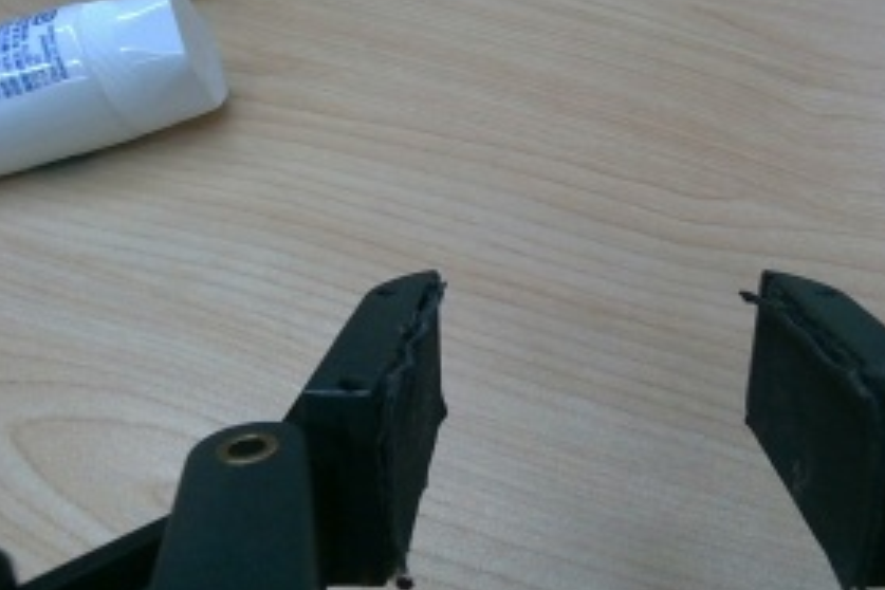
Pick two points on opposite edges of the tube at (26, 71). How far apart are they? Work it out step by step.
Physical span: about 3.8 cm
Opposite edges: (12, 20), (51, 160)
Span in pixels = sqrt((51 - 12)^2 + (160 - 20)^2) = 145 px
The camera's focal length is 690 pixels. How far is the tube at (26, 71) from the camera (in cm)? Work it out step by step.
Distance from the camera = focal length * physical span / span in pixels = 690 * 3.8 / 145 = 18.1 cm
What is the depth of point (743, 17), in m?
0.257
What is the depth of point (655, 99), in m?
0.227
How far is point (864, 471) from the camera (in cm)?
7.3
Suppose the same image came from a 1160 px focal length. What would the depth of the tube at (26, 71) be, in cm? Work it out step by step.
Distance from the camera = focal length * physical span / span in pixels = 1160 * 3.8 / 145 = 30.4 cm
